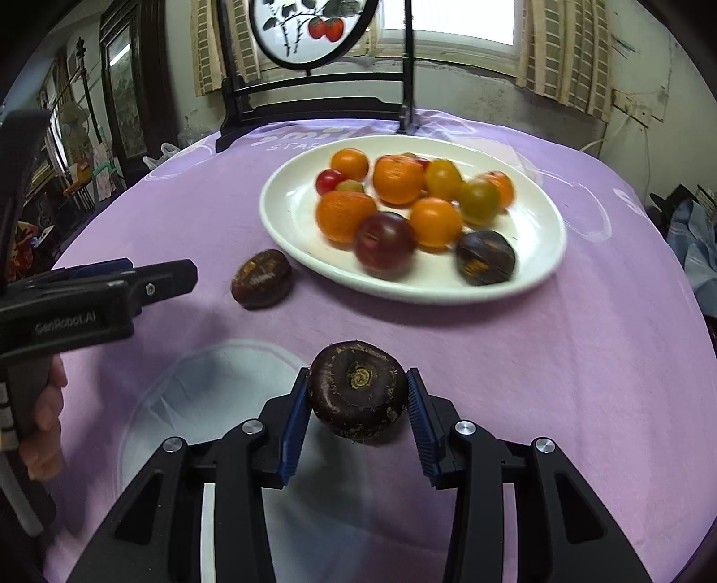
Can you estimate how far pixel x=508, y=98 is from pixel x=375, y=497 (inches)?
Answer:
44 inches.
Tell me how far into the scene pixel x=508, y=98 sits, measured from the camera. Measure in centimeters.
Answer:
66 centimeters.
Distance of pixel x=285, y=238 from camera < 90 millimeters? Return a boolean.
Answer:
False
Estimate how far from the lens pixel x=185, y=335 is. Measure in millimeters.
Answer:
160 millimeters.
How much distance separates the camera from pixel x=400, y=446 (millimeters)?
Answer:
117 millimeters.
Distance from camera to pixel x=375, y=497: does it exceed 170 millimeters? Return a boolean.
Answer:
False
